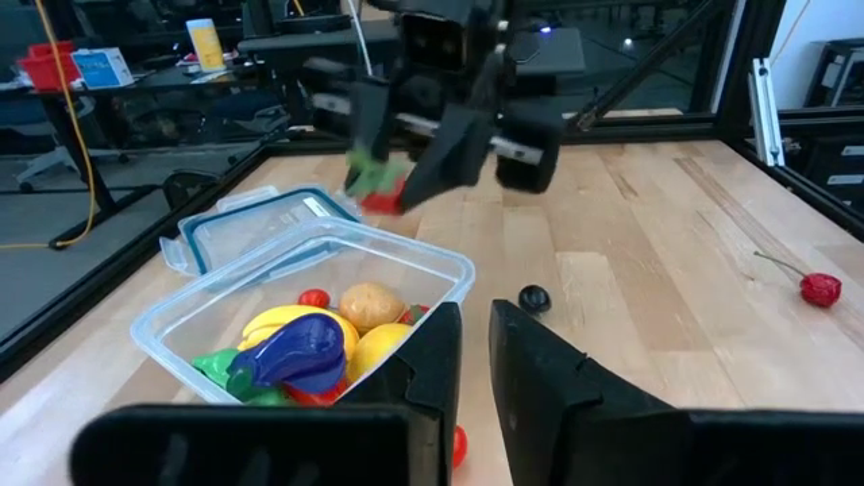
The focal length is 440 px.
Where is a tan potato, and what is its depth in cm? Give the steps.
Location: (370, 304)
Edges: (353, 323), (388, 288)
Size in pixels = sqrt((388 - 353)^2 + (323 - 288)^2) = 49 px
True size ≈ 3.6 cm
Depth = focal length * true size / size in pixels = 440 * 3.6 / 49 = 32.3 cm
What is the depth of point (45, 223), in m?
2.46
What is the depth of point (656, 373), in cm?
29.1
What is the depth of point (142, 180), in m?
2.95
